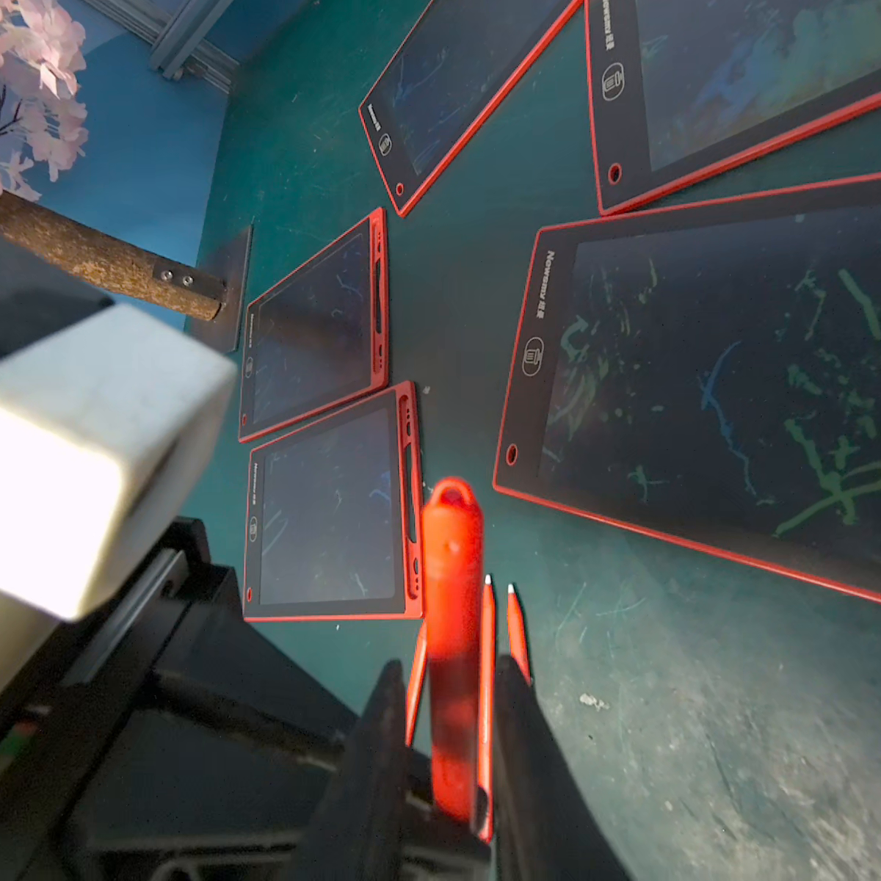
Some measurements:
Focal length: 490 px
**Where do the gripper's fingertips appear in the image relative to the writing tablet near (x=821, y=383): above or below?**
Below.

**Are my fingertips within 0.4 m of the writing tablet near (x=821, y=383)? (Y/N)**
Y.

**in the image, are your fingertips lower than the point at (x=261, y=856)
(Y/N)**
N.

